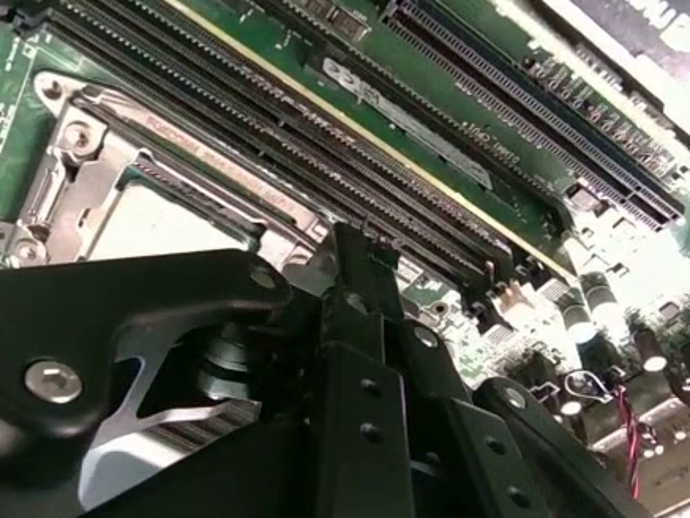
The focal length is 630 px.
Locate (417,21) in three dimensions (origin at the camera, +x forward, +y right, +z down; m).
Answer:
(0.136, 0.015, -0.050)

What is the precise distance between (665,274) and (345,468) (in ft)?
0.468

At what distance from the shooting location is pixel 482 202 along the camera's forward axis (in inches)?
6.32

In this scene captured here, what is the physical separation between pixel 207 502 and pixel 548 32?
0.224ft

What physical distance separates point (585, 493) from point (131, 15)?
0.446 feet

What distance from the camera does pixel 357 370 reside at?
0.095 meters

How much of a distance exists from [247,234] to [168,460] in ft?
0.389

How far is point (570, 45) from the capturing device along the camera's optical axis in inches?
3.15

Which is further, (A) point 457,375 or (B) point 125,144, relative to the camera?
(B) point 125,144

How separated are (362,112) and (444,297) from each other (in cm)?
6.6

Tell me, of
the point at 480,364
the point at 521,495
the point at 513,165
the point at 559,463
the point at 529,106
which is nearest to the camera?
the point at 521,495

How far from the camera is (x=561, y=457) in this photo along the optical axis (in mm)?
105

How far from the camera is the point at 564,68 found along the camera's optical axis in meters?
0.150

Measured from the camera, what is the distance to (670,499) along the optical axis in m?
0.188

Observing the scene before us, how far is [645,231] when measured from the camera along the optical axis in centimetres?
17.4

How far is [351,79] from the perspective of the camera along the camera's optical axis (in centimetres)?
15.2

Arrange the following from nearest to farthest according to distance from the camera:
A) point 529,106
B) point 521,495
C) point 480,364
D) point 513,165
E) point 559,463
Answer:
point 521,495, point 559,463, point 529,106, point 513,165, point 480,364

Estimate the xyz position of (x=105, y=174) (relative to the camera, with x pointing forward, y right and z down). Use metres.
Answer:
(0.166, -0.065, -0.023)

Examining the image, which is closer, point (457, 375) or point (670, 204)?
point (457, 375)

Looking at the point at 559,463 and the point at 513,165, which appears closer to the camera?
the point at 559,463

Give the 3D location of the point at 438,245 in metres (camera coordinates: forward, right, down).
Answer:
(0.178, 0.026, -0.004)

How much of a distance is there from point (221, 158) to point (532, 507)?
121 mm

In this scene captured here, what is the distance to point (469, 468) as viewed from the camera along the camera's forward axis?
0.279ft
